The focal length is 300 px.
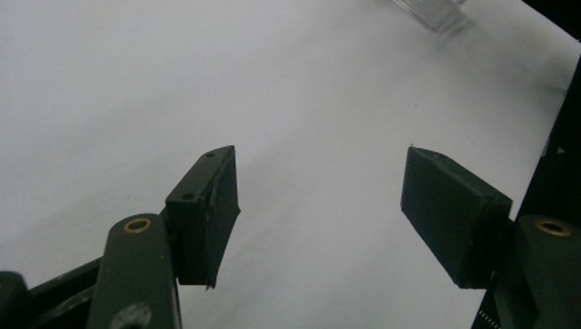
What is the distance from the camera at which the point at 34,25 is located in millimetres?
190

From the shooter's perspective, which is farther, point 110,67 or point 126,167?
point 110,67

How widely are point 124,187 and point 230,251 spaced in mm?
67

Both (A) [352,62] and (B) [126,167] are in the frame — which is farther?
(A) [352,62]

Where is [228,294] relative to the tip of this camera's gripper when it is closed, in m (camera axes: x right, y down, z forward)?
(-0.041, 0.063, 0.037)

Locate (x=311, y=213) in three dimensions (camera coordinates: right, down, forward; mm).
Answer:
(13, 30, 183)

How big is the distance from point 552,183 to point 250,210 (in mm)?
277

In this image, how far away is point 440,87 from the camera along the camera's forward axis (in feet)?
0.93

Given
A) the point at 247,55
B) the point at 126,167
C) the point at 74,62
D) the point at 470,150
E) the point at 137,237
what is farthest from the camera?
the point at 470,150

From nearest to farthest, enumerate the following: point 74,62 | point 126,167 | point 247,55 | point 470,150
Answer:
point 126,167 < point 74,62 < point 247,55 < point 470,150

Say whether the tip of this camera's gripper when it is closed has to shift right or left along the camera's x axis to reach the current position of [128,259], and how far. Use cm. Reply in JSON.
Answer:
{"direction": "left", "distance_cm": 4.2}

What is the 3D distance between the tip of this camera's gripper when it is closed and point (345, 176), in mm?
96

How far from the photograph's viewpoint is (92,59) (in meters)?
0.19

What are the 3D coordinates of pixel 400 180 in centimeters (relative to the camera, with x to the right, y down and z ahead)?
(8.0, 1.1, 21.5)

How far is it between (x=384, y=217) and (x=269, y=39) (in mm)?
168

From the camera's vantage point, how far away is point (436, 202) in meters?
0.09

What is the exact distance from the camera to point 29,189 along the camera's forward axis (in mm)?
145

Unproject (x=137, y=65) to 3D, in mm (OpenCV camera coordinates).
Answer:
(-102, -67, 198)

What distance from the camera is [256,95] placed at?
0.21 m

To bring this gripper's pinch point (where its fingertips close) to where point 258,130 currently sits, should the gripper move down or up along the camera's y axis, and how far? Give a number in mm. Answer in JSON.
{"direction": "up", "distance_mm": 25}

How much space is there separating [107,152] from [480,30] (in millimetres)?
420

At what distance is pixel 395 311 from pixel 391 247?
37 mm

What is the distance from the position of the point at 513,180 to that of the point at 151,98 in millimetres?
290

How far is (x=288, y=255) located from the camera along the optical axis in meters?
0.17

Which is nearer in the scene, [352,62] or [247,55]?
[247,55]

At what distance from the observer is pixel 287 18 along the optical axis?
0.876 ft

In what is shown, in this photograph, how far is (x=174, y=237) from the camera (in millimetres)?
71
